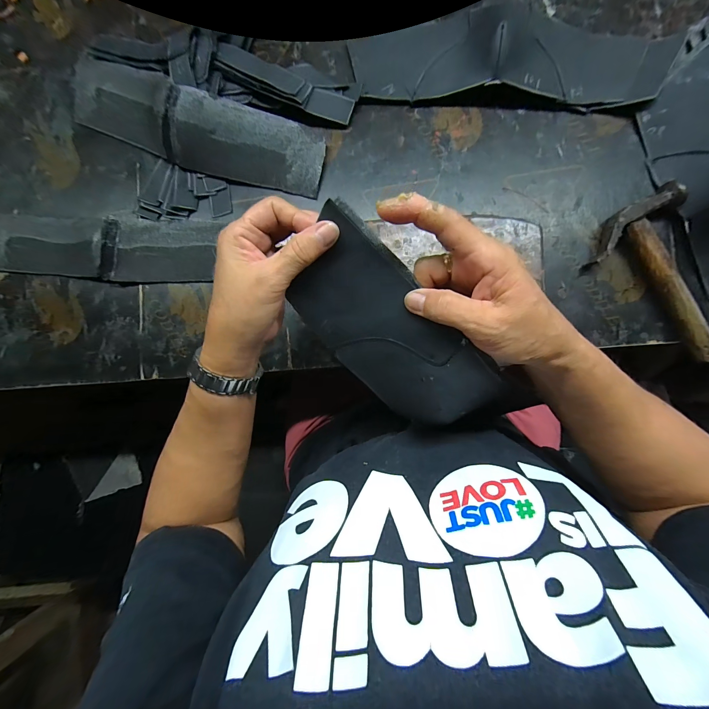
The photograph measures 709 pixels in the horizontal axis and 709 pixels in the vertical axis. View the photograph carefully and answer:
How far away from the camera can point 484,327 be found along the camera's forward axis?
0.625ft

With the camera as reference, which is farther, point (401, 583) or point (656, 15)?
point (656, 15)

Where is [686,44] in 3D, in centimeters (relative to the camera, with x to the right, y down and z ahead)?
(35.8, -33.5, 32.5)

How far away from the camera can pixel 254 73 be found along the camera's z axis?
1.081 feet

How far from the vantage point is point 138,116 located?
35.0cm

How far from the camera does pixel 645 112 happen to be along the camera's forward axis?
0.340 m

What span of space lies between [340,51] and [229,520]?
55.5cm

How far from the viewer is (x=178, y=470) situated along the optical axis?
10.33 inches

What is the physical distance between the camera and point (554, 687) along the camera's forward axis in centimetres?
12.6

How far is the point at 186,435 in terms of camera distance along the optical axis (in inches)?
10.17

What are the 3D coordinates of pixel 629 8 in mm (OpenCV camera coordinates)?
(327, -412, 358)

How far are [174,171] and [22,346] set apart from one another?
0.934 feet

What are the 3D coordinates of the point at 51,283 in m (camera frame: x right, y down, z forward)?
(-0.374, -0.087, 0.372)

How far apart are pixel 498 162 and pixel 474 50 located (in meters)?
0.118

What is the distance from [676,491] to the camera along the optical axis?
0.740 ft

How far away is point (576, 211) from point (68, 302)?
620 millimetres

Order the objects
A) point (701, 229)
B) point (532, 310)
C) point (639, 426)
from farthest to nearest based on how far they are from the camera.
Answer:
point (701, 229) > point (639, 426) > point (532, 310)

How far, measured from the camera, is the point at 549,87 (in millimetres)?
341

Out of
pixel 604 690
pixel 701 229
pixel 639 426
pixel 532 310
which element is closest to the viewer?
pixel 604 690

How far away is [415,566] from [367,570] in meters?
0.029

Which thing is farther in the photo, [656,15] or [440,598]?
[656,15]

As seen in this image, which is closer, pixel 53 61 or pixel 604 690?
pixel 604 690

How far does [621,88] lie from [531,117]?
0.096m
